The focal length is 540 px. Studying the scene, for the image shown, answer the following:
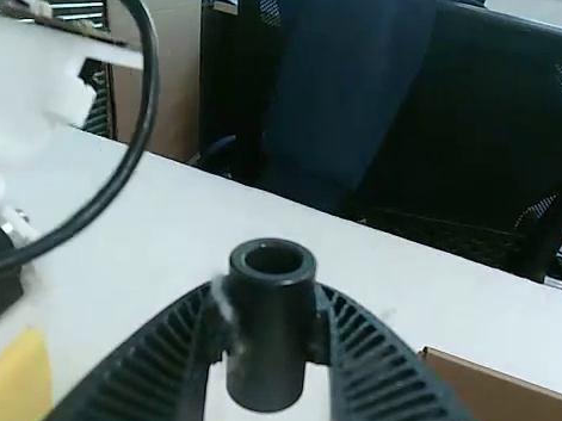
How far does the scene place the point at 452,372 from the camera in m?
0.261

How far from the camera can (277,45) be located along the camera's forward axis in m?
0.651

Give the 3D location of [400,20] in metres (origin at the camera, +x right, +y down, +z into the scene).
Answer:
(0.121, -0.193, 0.544)

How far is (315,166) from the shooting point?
2.113 feet

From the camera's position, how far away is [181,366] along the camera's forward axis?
0.101 metres

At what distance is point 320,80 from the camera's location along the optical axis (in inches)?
23.52

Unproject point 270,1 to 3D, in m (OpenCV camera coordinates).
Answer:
(-0.013, -0.246, 0.636)

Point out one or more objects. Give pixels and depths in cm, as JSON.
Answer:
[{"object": "black sleeve", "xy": [271, 322], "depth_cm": 11.9}]

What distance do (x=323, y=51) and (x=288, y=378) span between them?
19.86 inches

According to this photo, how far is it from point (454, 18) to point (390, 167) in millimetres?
215

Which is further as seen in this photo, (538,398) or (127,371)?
(538,398)

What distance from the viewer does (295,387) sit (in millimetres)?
129

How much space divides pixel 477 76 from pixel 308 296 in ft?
1.797

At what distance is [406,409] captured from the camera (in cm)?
8.8

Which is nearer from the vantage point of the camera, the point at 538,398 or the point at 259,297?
the point at 259,297

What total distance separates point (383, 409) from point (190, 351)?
39 millimetres

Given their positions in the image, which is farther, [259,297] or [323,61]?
[323,61]

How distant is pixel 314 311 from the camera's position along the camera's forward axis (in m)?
0.123
